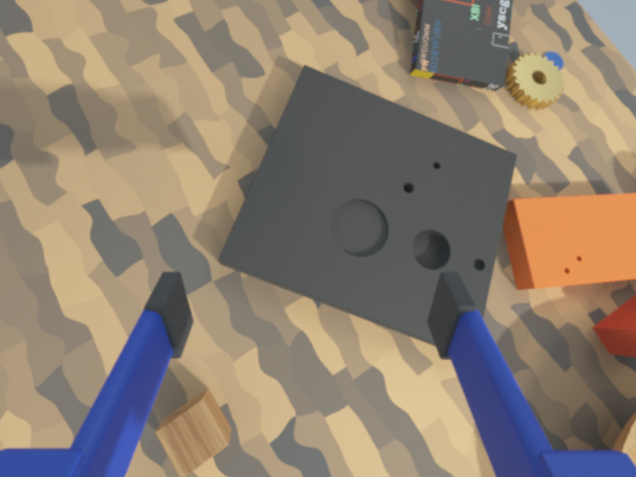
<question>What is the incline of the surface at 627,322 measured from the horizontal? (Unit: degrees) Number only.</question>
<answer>90</answer>
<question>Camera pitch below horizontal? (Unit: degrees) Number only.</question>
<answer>74</answer>
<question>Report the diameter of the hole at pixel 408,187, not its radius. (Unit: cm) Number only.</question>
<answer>0.8</answer>
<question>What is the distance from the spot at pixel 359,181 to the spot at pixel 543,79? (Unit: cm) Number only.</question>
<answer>19.6</answer>
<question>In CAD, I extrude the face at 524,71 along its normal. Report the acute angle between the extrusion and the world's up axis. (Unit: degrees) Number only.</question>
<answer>0</answer>
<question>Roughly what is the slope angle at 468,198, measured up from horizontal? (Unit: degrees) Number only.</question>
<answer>0</answer>
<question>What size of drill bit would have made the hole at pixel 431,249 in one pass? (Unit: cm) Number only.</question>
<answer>2.7</answer>
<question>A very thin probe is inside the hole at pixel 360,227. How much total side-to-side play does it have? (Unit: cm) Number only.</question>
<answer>3.8</answer>
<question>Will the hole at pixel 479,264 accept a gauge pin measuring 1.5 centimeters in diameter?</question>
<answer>no</answer>
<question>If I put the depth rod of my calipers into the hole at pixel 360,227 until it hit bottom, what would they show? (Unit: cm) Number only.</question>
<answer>0.4</answer>
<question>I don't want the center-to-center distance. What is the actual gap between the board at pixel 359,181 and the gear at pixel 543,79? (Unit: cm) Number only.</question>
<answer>6.1</answer>
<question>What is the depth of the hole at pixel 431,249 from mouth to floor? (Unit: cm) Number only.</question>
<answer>1.1</answer>
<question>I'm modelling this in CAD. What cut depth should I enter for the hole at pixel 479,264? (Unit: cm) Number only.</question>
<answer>0.5</answer>
